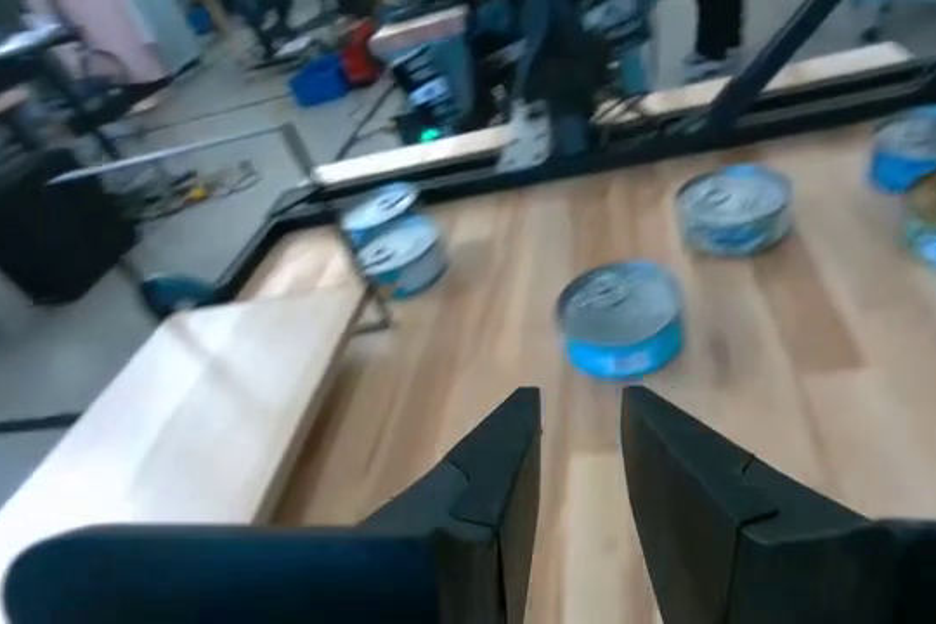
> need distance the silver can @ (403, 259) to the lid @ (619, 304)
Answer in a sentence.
In the real scene, the silver can @ (403, 259) and the lid @ (619, 304) are separated by 21.4 cm, point to point.
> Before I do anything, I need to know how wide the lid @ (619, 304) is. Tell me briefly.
Measured across, the lid @ (619, 304) comes to 8.3 cm.
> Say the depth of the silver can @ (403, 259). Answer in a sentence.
Measured from the camera, the silver can @ (403, 259) is 49.6 cm away.
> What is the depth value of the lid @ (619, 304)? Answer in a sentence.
The distance from the camera to the lid @ (619, 304) is 37.8 cm.
